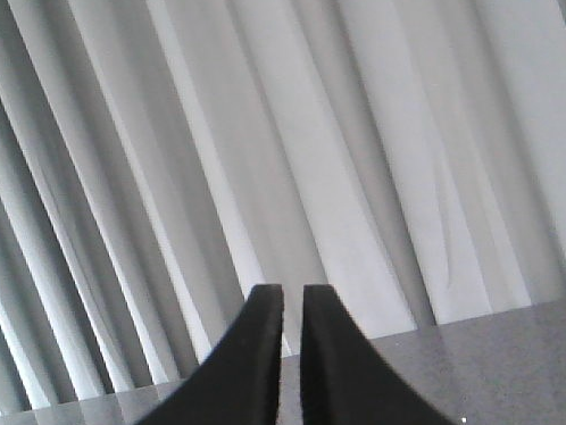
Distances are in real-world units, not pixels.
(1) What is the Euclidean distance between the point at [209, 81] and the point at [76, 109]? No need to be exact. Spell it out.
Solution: twenty-two centimetres
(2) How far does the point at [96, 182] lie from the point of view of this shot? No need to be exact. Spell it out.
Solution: eighty-eight centimetres
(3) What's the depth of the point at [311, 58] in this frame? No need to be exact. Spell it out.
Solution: seventy-six centimetres
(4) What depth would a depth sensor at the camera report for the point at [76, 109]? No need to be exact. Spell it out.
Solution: eighty-seven centimetres
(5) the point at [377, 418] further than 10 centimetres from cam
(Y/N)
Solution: N
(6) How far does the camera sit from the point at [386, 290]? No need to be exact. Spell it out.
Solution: eighty centimetres
